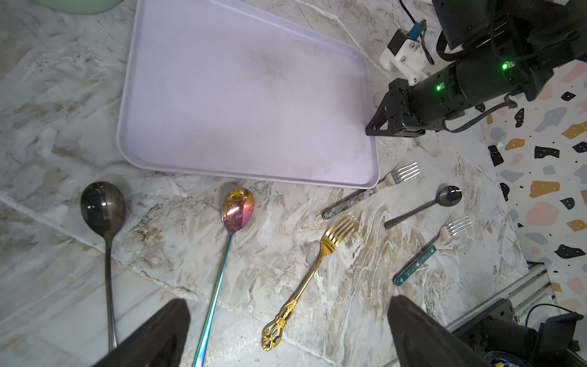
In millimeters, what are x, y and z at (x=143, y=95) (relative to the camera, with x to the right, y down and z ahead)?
(-182, -109, 254)

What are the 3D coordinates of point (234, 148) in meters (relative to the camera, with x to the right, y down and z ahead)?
(-0.077, -0.053, 0.283)

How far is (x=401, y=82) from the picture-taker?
290 millimetres

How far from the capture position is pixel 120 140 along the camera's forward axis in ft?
0.780

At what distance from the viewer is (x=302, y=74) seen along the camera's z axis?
355mm

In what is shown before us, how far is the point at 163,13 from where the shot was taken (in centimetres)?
28.4

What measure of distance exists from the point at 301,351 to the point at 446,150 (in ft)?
1.608

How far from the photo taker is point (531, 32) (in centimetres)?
18.7

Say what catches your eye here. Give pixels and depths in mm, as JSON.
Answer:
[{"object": "grey-handled fork", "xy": [371, 190], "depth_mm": 363}, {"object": "marble table", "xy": [349, 318], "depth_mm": 302}, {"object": "teal-handled fork", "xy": [435, 247], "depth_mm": 386}, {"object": "lilac tray", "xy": [247, 95], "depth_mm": 306}, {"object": "dark spoon", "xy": [102, 203], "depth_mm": 205}, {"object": "iridescent spoon", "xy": [238, 206], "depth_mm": 250}]

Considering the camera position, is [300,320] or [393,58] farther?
[393,58]

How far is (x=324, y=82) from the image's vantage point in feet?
1.209

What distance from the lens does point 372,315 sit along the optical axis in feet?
1.040

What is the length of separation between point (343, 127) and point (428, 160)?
22.3cm

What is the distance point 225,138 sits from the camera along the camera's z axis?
0.922ft

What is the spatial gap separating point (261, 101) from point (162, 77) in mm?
132

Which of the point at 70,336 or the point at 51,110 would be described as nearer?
the point at 70,336

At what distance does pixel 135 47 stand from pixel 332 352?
0.460 metres
